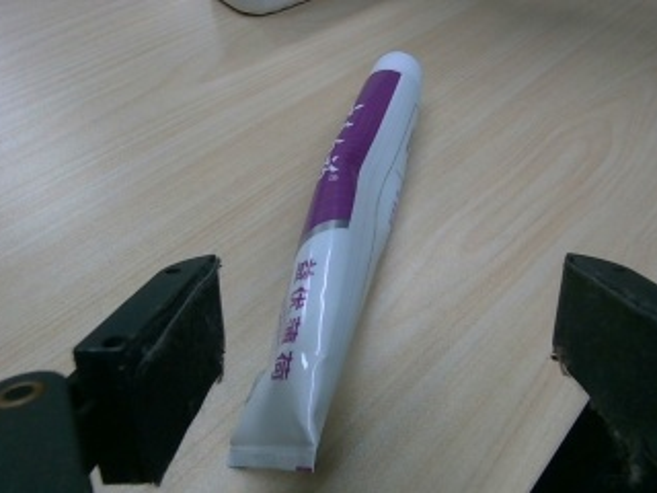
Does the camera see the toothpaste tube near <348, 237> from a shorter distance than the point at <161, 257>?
Yes.
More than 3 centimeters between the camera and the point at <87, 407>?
Yes.
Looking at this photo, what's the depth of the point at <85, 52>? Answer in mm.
275 millimeters.
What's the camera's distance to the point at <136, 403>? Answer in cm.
6.4 centimeters.
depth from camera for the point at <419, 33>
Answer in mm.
287 millimeters.
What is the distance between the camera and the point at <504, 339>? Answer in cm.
15.3 centimeters.
